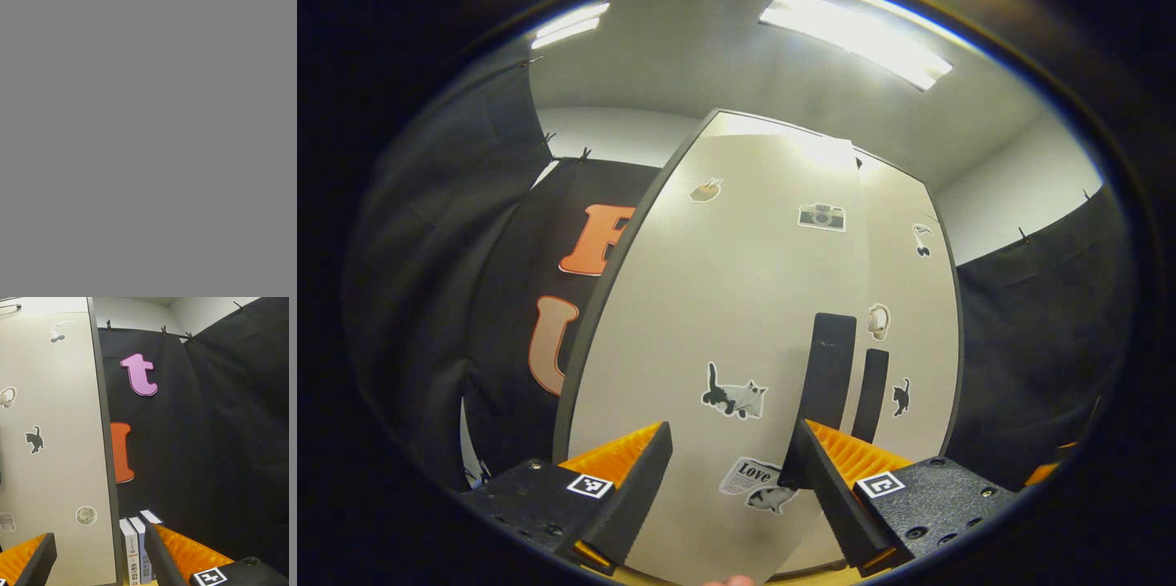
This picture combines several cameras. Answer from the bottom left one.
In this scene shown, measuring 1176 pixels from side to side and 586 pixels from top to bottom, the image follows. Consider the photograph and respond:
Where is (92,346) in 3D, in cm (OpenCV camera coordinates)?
(-11.1, -26.2, 40.2)

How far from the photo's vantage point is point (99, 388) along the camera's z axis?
39.5 centimetres

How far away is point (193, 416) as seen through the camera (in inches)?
40.56

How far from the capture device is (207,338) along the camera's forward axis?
3.175ft

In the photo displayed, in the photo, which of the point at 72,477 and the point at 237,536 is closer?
the point at 72,477

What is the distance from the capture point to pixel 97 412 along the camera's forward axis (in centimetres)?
38.4

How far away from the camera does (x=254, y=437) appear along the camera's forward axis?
2.764ft

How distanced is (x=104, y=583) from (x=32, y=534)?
0.785ft

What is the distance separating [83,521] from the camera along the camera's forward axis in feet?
1.13

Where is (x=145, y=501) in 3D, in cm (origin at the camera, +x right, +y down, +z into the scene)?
(1.5, 33.3, 91.9)

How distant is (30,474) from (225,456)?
0.93 meters

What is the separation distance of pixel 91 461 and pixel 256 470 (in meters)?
0.83

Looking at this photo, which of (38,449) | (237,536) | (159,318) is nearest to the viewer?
(38,449)

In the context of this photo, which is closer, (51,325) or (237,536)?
(51,325)

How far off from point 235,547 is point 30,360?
131.0 centimetres

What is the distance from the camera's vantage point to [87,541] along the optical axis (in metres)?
0.34

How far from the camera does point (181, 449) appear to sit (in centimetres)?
99.4

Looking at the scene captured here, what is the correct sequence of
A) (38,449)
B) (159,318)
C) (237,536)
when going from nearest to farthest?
(38,449), (237,536), (159,318)

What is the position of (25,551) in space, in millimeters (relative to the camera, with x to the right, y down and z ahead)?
(-73, 85, 89)

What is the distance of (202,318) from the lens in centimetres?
134.7

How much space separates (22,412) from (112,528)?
333mm

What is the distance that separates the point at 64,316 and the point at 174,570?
0.60m

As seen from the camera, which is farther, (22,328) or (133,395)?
(133,395)
